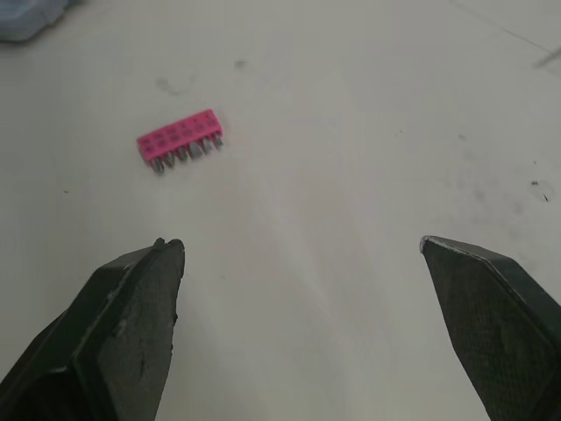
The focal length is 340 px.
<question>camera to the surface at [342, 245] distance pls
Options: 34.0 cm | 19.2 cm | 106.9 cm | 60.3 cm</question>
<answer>19.2 cm</answer>
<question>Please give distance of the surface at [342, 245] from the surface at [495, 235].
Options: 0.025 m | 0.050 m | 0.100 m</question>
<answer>0.100 m</answer>
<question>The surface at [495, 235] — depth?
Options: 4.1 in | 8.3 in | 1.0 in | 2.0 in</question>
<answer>8.3 in</answer>
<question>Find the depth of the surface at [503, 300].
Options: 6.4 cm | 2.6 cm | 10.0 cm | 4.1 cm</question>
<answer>6.4 cm</answer>
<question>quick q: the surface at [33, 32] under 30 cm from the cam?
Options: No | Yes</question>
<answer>Yes</answer>
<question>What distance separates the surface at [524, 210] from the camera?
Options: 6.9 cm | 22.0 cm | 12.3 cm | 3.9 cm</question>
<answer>22.0 cm</answer>
